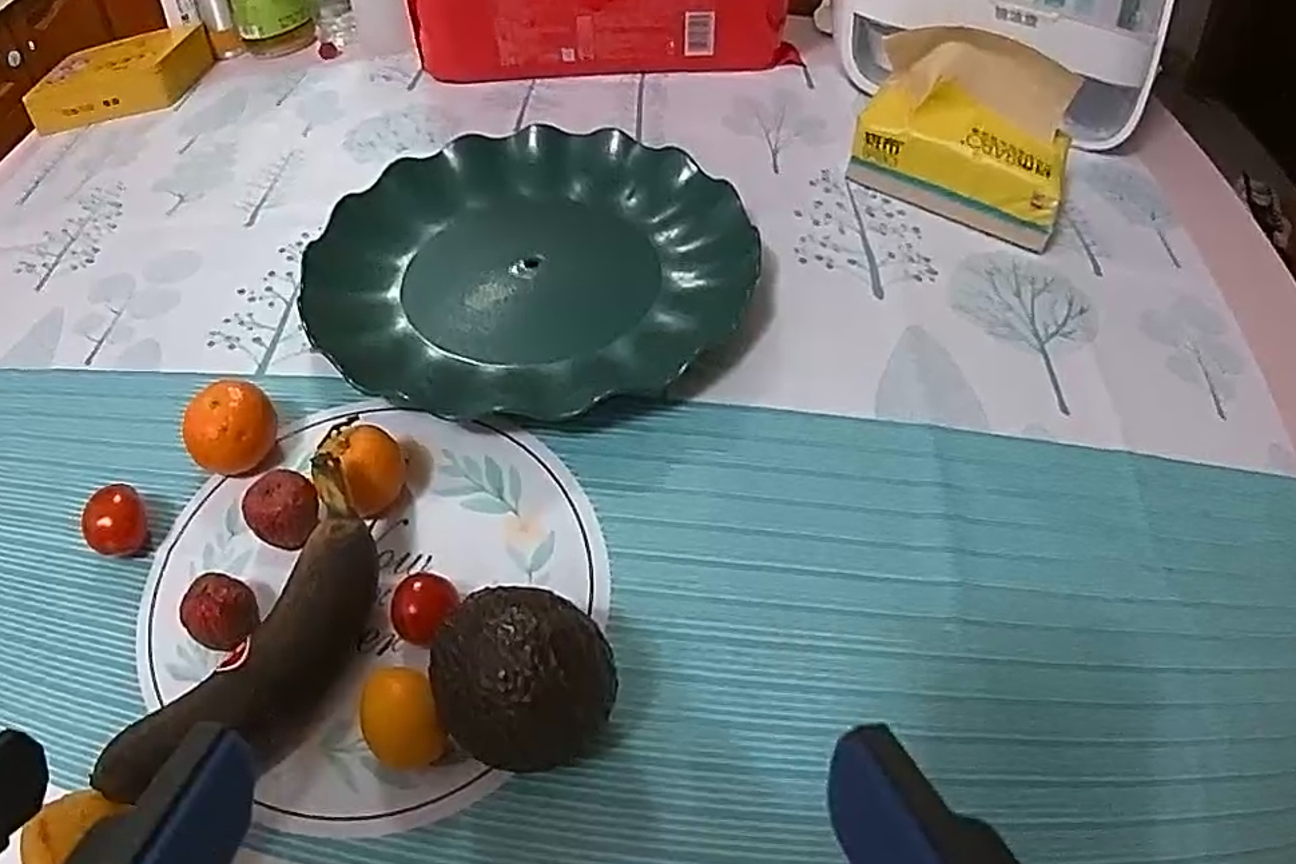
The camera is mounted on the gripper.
To place a cup beside the avocado on the side away from the blackened banana, should it go right or left of the avocado in the image?
Answer:
right
When the wrist drifts left in the image from above the avocado, is it going away from or toward the blackened banana?
Answer:
toward
